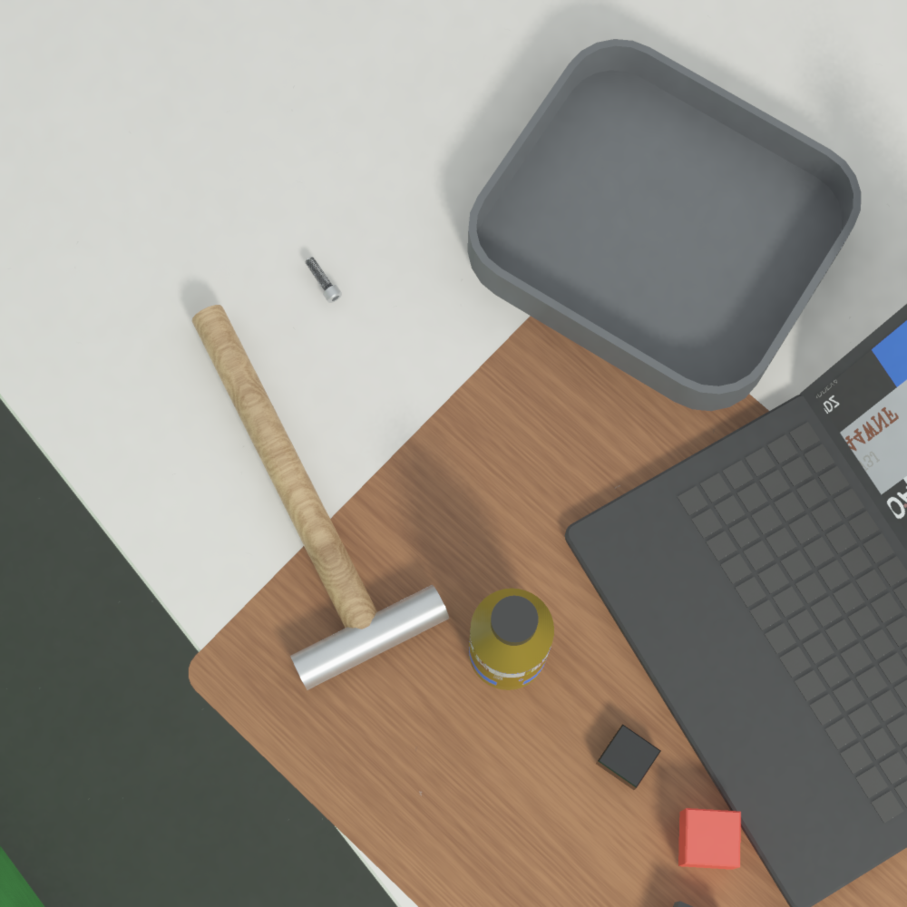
The hammer seen at column 312, row 523 is at a depth of 123 cm.
The Euclidean distance from the bottle seen at column 510, row 638 to the hammer seen at column 312, row 523 measures 19 cm.
The real-world distance between the cube seen at column 709, row 838 and the laptop seen at column 783, row 614 is approximately 17 cm.
